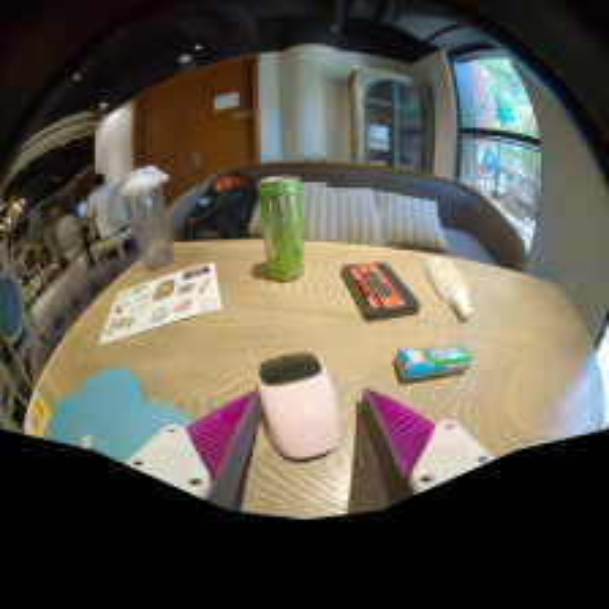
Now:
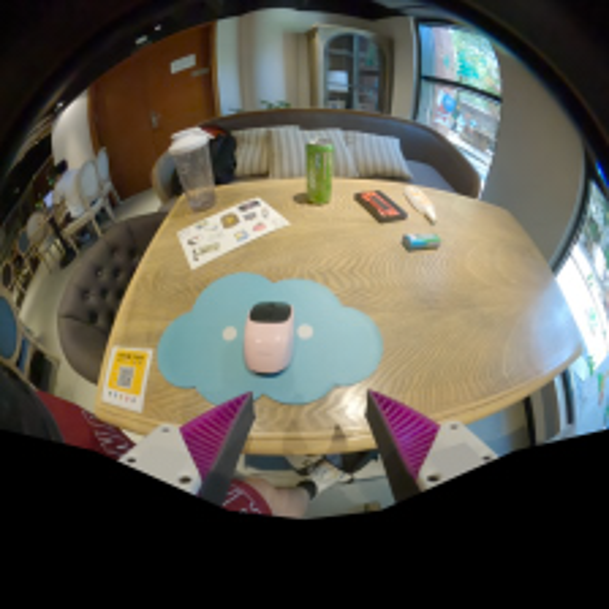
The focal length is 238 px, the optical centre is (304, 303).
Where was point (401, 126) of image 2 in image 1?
[439, 186]
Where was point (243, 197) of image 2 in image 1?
[200, 259]
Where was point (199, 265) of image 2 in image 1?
[106, 341]
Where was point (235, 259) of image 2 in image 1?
[133, 347]
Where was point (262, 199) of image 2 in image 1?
[214, 266]
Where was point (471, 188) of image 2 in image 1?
[515, 260]
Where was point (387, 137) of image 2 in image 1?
[423, 200]
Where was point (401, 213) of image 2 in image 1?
[408, 303]
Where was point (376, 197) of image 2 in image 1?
[375, 273]
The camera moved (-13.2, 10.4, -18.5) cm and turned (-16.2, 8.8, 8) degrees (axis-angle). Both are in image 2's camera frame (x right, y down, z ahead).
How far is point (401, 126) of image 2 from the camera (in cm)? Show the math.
Same point in image 1: (439, 186)
Lens distortion: too large to triangulate
Depth by eye: about 114.2 cm
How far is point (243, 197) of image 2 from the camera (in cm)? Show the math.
Same point in image 1: (200, 259)
Lens distortion: too large to triangulate
Depth by eye: about 54.8 cm
